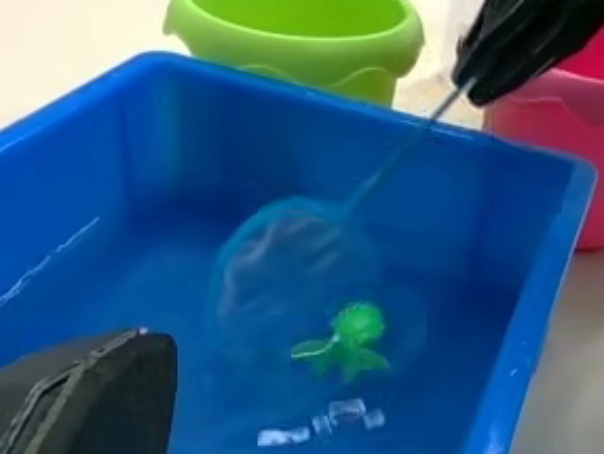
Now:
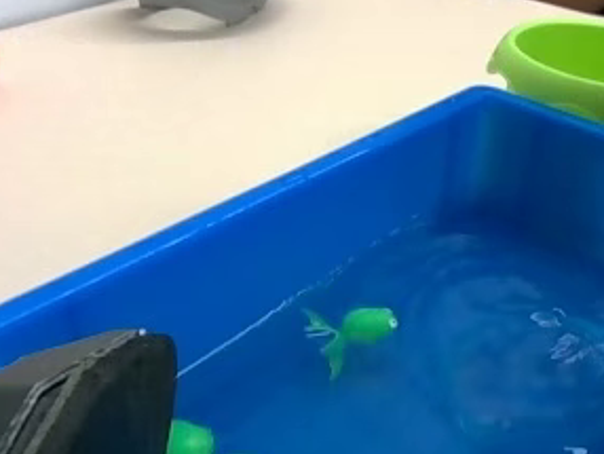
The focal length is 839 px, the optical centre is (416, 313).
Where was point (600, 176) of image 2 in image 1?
[304, 143]
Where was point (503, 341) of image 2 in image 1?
[213, 353]
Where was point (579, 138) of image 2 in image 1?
[273, 102]
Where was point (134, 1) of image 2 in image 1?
out of view
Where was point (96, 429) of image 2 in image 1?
on the gripper
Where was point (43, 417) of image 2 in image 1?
on the gripper
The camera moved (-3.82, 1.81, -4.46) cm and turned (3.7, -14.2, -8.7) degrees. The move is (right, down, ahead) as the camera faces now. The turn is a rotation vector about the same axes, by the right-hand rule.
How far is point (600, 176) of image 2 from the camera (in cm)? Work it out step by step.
Match in image 1: (304, 143)
Lens distortion: small
With the camera's turn undone = (304, 143) rotated by (-3.7, 14.2, 8.7) degrees = (535, 200)
Disparity in x = 535 − 600 = -65 px
Pixels from centre = 535 − 416 = 119 px
Depth = (focal length × move right − pixels from centre × move ahead) / disparity = (839 × (-3.82) − 119 × (-4.46)) / (-65) = (-3204.98 − (-530.74)) / (-65) = -2674.24 / (-65) = 41.1 cm
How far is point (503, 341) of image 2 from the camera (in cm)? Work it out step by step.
Match in image 1: (213, 353)
Lens distortion: small
With the camera's turn undone = (213, 353) rotated by (-3.7, 14.2, 8.7) degrees = (416, 391)
Disparity in x = 416 − 503 = -87 px
Pixels from centre = 416 − 416 = 0 px
Depth = (focal length × move right − pixels from centre × move ahead) / disparity = (839 × (-3.82) − 0 × (-4.46)) / (-87) = (-3204.98 − 0) / (-87) = -3204.98 / (-87) = 36.8 cm
